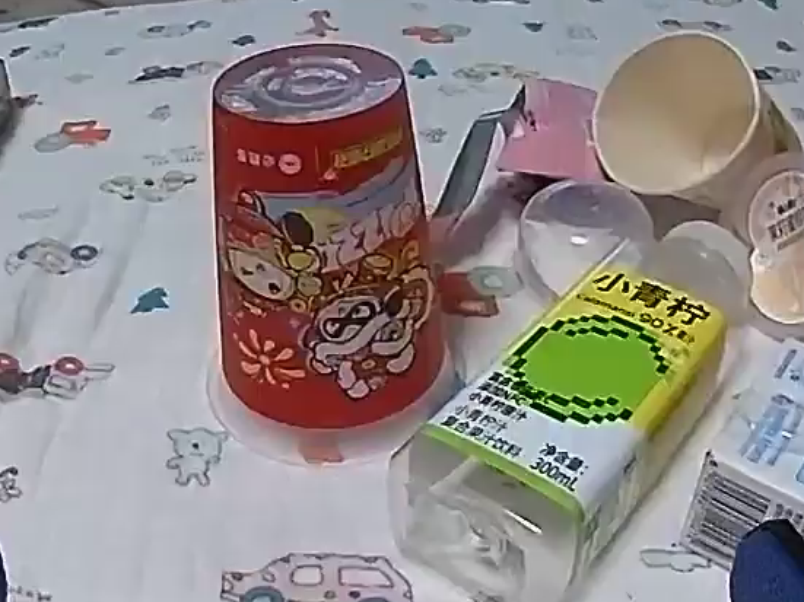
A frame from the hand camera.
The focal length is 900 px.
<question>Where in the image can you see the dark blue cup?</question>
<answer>dark blue cup not found</answer>
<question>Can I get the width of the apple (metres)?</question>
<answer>not visible</answer>
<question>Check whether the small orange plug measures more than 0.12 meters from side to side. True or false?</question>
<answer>no small orange plug visible</answer>
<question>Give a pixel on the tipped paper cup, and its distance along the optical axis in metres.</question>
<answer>(682, 117), 0.341 meters</answer>
